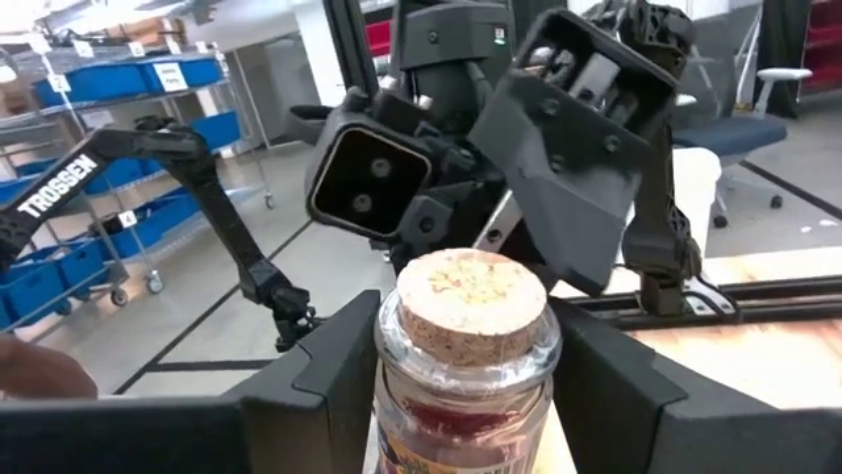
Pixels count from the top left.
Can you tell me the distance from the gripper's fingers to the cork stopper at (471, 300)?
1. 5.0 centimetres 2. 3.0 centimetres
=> 2
